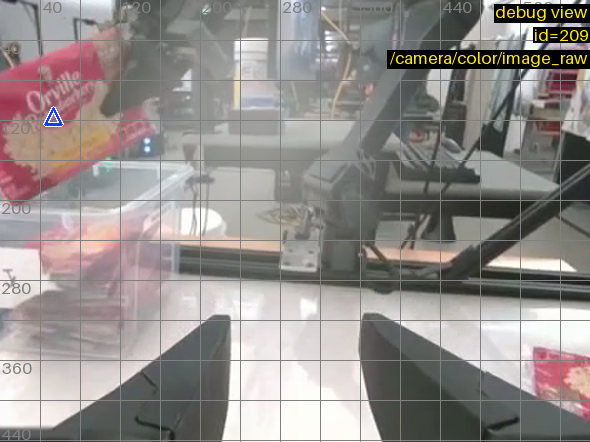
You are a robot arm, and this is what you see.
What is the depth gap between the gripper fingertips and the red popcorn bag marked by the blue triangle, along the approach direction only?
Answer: The axial distance from the jaws to the red popcorn bag marked by the blue triangle is 31.9 cm.
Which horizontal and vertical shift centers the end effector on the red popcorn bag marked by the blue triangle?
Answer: Depth aside, aligning with the red popcorn bag marked by the blue triangle needs a move of 18.7 cm left and 3.8 cm up.
